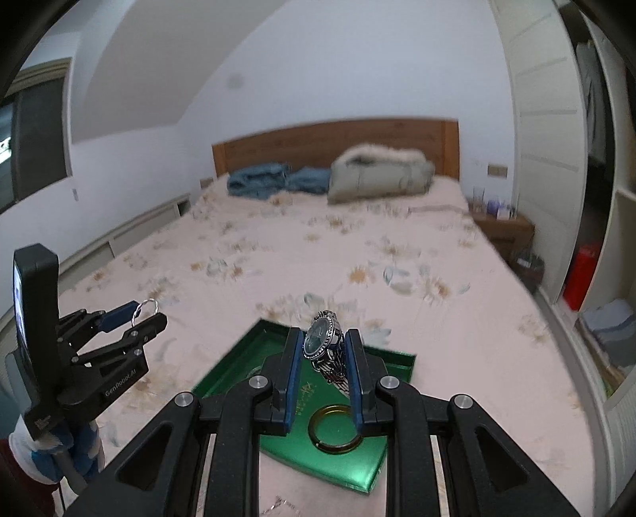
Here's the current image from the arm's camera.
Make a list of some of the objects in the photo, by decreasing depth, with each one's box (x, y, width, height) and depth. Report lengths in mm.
blue folded cloth: [227, 163, 104, 37]; 1413 mm
folded clothes: [227, 163, 64, 37]; 1413 mm
folded clothes: [285, 167, 46, 27]; 1359 mm
drinking glass: [472, 187, 13, 26]; 1314 mm
wooden nightstand: [471, 212, 63, 50]; 1144 mm
grey pillow: [328, 144, 107, 60]; 1134 mm
trash bin: [512, 249, 33, 46]; 1042 mm
dark green bangle: [308, 404, 55, 51]; 298 mm
green tray: [193, 319, 222, 174]; 226 mm

